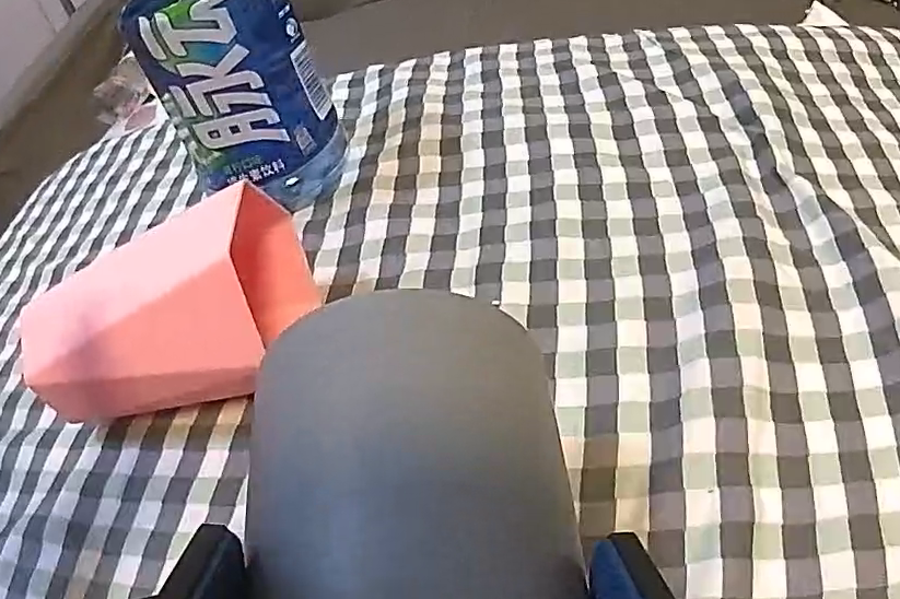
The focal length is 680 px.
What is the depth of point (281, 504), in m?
0.11
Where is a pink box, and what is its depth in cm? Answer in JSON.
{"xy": [173, 318], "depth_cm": 18.9}
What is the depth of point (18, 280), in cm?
33.1
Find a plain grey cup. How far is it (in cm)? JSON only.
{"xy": [407, 570], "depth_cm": 9.8}
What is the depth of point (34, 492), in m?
0.23
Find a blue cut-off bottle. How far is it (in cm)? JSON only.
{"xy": [237, 72], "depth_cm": 23.4}
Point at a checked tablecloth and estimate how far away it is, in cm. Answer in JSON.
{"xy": [801, 309], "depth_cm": 19.1}
